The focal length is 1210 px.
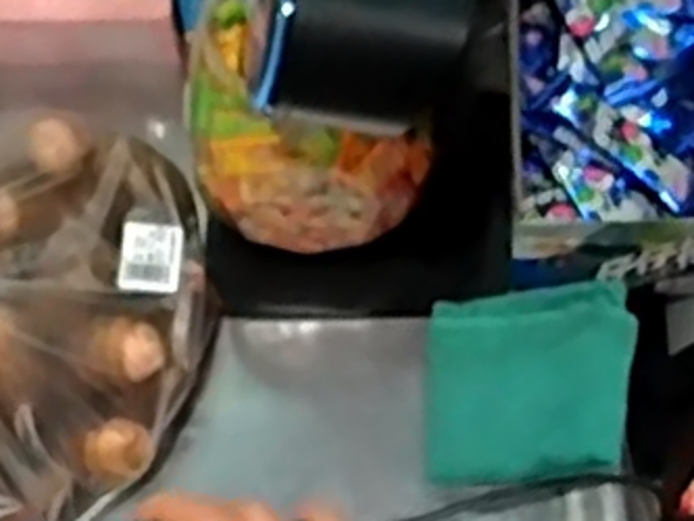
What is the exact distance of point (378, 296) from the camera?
2.271 ft

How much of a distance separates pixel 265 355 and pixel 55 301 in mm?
130

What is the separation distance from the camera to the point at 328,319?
692 mm

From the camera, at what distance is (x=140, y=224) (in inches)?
25.18

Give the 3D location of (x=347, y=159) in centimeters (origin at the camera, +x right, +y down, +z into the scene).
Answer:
(0.0, -5.1, 60.8)

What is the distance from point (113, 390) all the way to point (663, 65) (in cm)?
36.8

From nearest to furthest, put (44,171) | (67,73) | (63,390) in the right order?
(63,390)
(44,171)
(67,73)

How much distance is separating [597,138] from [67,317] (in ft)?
1.01

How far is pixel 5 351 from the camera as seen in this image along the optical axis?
1.941 feet

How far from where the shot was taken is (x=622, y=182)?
67.7cm

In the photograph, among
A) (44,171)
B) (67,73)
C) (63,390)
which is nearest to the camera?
(63,390)

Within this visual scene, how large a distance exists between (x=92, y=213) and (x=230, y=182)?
0.09 metres

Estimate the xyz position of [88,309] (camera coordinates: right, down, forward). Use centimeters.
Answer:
(-13.0, 2.5, 61.2)

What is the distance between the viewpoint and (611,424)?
1.966 ft

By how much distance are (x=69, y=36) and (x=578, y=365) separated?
36.7 centimetres

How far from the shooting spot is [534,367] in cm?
64.1

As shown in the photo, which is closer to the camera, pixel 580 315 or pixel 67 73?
pixel 580 315

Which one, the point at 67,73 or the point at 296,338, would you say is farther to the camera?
the point at 67,73

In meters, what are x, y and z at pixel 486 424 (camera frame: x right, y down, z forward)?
(0.073, 0.085, 0.631)

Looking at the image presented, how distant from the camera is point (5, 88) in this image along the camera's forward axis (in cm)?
76.9

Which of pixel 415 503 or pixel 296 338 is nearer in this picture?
pixel 415 503

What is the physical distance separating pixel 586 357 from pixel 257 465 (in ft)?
0.60

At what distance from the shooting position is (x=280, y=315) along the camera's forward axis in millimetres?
694
